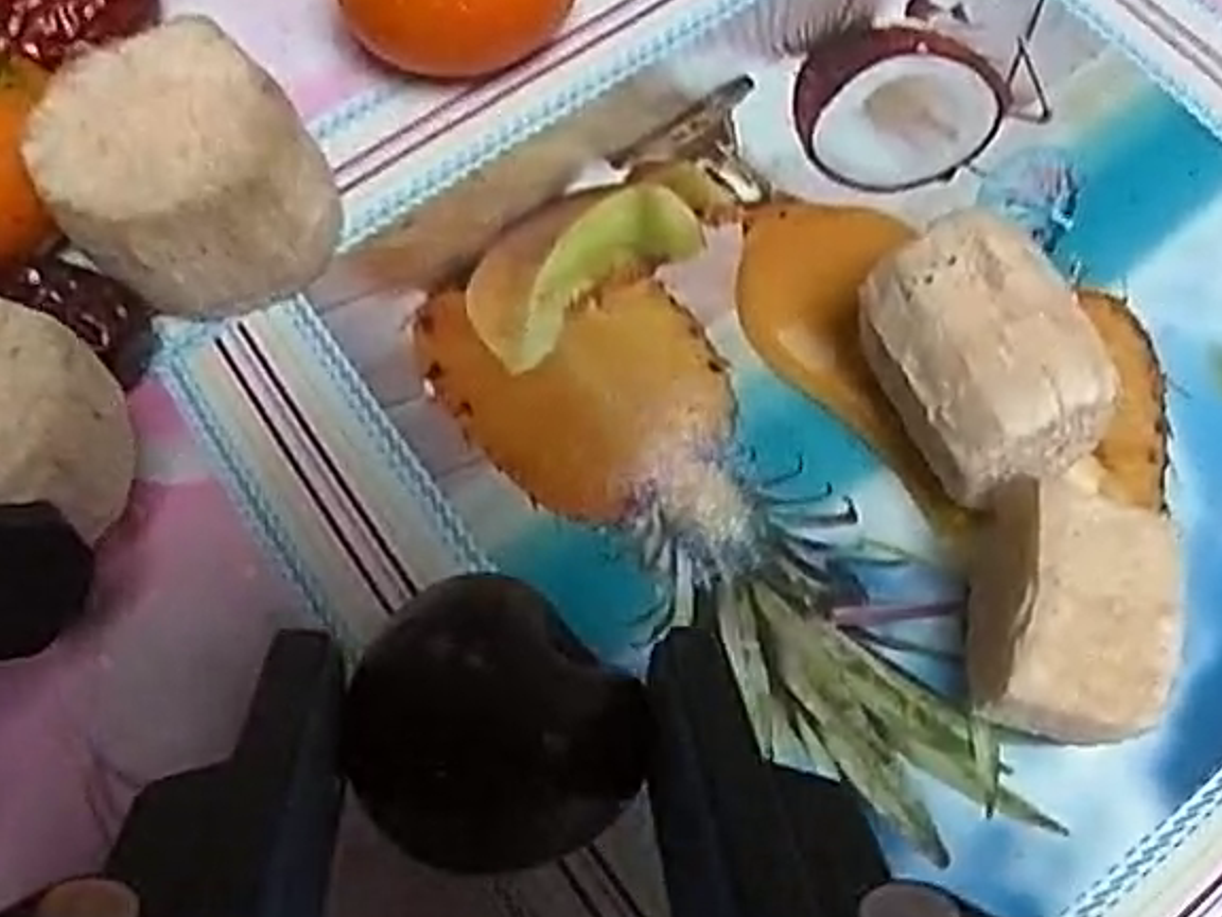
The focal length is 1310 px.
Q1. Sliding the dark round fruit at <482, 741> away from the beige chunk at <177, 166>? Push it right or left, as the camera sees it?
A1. Right

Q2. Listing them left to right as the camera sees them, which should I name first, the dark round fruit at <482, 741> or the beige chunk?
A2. The beige chunk

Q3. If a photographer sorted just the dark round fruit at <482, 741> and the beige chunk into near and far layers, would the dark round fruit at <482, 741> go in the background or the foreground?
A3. The foreground

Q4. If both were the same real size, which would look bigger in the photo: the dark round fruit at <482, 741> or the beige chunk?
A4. The dark round fruit

